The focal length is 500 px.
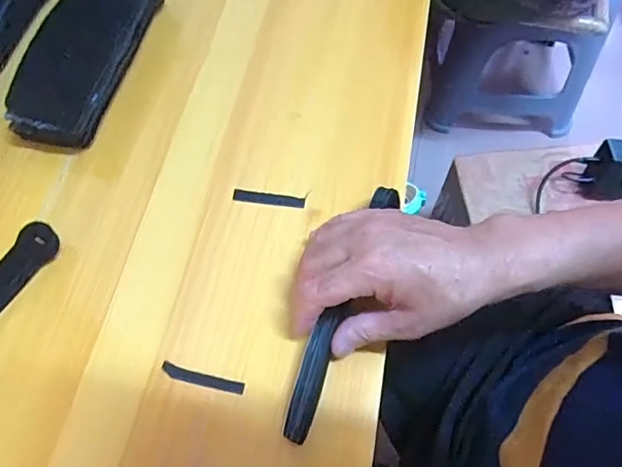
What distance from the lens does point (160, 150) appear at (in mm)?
489

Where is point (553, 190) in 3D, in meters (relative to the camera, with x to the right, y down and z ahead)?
(0.357, -0.063, 0.740)

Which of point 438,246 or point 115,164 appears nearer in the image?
point 438,246

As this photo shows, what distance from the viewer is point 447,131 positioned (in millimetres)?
1062

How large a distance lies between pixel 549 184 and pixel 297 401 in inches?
22.34

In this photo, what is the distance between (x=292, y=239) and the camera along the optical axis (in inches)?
15.96

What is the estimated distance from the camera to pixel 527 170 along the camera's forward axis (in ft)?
2.457

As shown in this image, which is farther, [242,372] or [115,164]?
[115,164]

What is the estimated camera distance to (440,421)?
16.75 inches

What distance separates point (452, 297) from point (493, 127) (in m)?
0.844

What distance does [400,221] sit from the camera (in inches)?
13.17

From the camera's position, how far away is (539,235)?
327mm

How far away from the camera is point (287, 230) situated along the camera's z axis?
0.410 metres

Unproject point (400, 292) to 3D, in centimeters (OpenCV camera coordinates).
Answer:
(5.6, 3.7, 31.3)

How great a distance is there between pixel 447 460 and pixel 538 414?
0.113 meters

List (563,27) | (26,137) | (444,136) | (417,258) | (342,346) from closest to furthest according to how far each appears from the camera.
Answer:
1. (417,258)
2. (342,346)
3. (26,137)
4. (563,27)
5. (444,136)

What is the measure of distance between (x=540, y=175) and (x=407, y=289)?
0.528 metres

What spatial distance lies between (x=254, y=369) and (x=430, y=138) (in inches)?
32.29

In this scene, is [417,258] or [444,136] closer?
[417,258]

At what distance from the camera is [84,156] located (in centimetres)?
45.4

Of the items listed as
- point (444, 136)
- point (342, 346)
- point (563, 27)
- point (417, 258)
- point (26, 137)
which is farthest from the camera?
point (444, 136)

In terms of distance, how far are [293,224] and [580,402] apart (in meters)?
0.235

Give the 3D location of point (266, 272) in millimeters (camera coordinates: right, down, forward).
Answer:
(-35, 31, 396)
